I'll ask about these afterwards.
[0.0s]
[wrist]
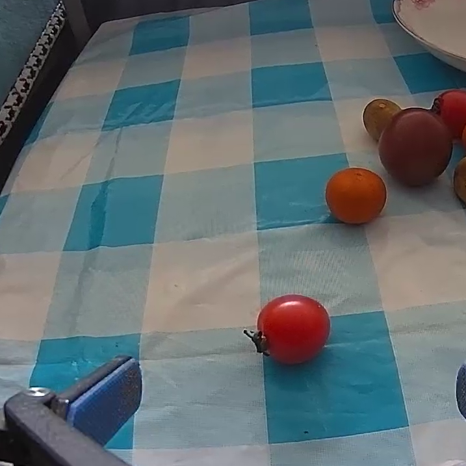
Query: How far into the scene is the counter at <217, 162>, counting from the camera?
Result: 283 mm or so.
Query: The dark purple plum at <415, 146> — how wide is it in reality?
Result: 39 mm
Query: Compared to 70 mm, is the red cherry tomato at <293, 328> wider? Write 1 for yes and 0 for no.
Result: 0
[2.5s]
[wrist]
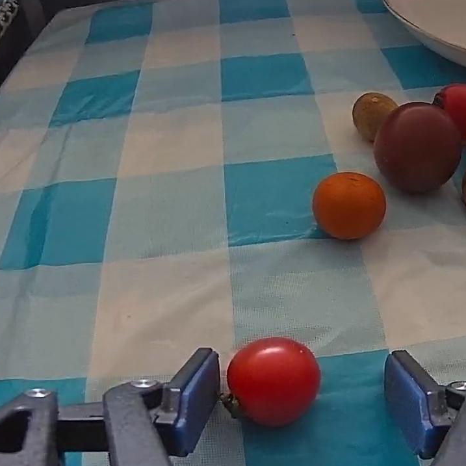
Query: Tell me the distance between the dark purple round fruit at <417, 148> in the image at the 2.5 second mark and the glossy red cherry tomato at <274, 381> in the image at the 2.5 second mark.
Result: 118 mm or so.
